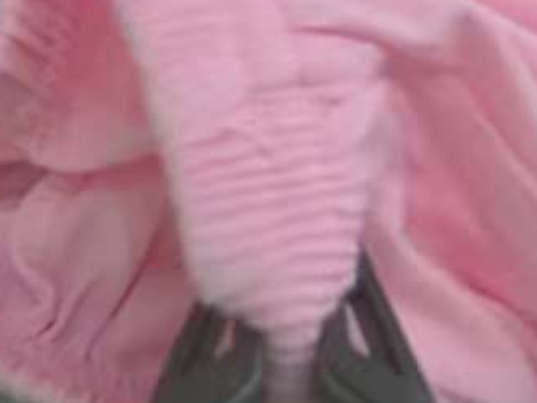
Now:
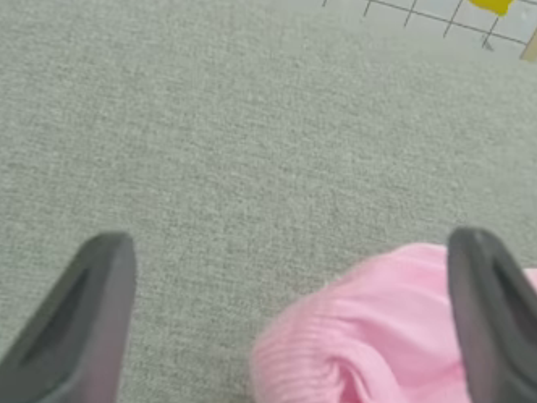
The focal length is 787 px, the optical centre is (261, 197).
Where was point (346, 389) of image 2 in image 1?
moved
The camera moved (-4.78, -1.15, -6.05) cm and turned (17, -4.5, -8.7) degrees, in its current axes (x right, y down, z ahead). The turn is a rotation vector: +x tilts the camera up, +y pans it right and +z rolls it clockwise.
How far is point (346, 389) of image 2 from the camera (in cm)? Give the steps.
Match in image 1: it moved, so can't triangulate
Depth ≈ 15.2 cm
